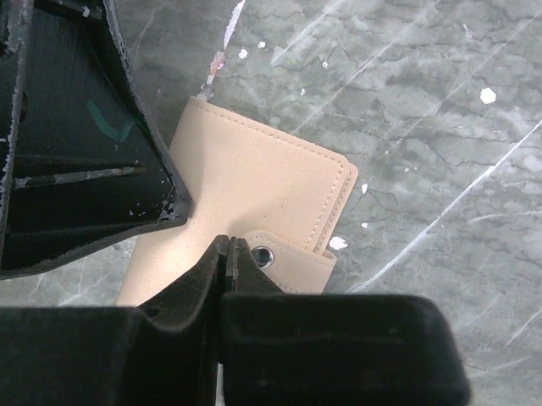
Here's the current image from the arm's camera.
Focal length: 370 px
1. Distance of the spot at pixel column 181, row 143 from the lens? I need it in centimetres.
It's 15.4 centimetres away.
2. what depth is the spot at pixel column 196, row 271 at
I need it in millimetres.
I'd estimate 104 millimetres.
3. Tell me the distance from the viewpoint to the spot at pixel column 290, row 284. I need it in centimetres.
That's 16.3 centimetres.
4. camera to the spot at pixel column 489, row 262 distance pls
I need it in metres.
The camera is 0.188 metres from the spot at pixel column 489, row 262.
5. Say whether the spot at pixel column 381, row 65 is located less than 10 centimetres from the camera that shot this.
nope
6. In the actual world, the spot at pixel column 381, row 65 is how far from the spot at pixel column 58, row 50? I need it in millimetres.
The distance is about 131 millimetres.
